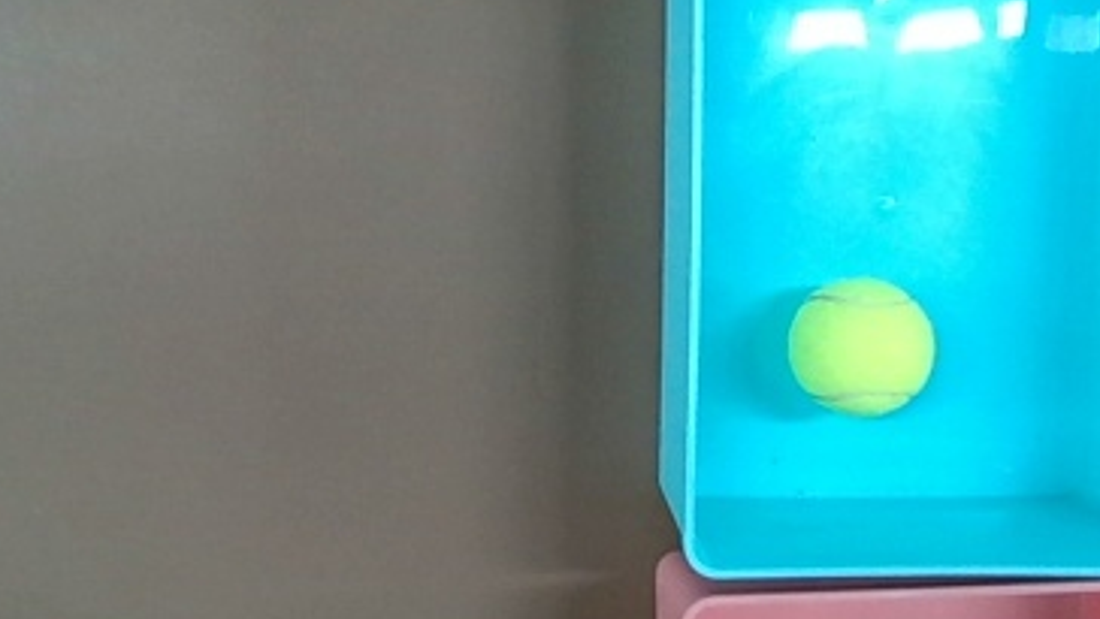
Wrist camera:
I'm curious, is the ball narrower than 35 mm?
A) Yes
B) No
Answer:
B
which way should the ball move sideways to be horizontally centered in the image? choose one please.
A) left
B) right
Answer:
A
